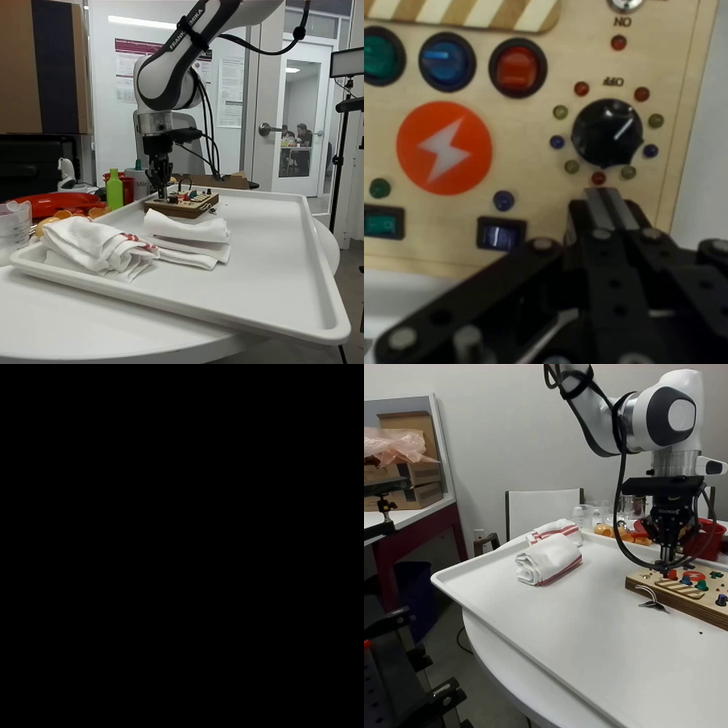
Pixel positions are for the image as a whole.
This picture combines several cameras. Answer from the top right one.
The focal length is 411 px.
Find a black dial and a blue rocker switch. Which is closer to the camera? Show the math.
Black dial: at (607, 132), depth ≈ 15.3 cm
Blue rocker switch: at (501, 236), depth ≈ 17.7 cm
Compare the depths: 15.3 < 17.7
Closer to the camera: black dial
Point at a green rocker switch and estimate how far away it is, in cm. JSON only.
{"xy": [380, 221], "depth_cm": 18.0}
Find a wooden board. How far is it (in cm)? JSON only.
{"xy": [529, 136], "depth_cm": 16.4}
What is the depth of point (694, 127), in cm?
18.3
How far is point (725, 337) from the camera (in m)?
0.081
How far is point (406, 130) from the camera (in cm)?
16.8
